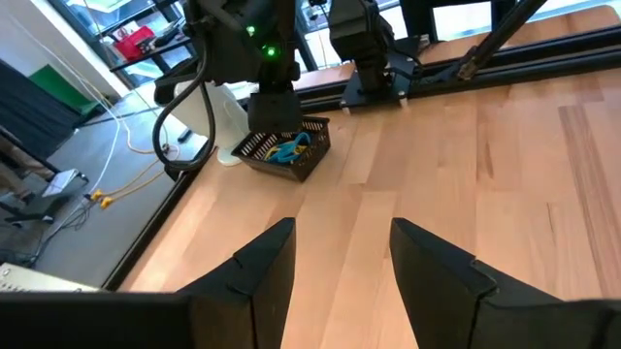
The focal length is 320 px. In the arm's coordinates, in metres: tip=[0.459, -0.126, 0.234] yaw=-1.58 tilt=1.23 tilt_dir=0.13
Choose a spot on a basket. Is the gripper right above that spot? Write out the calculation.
Basket: at (286, 154)
Spot straight below the gripper: below the image
Error right in the image: about -0.133 m
Error up in the image: about 0.347 m
Image right, in the arm's axes = (cos(yaw), sin(yaw)) = (cos(-1.58), sin(-1.58)) = (-0.009, -1.000)
Image up, in the arm's axes = (-sin(yaw), cos(yaw)) = (1.000, -0.009)
Move = error right * image right + error up * image up = -0.133 * (-0.009, -1.000) + 0.347 * (1.000, -0.009) = (0.348, 0.130) m
Goal = tip + move = (0.459, -0.126) + (0.348, 0.130) = (0.807, 0.004) m
Length of the move = sqrt(0.348^2 + 0.130^2) = 0.371 m
Lined up (within 0.02 m)? 0.371 >= 0.02, so no
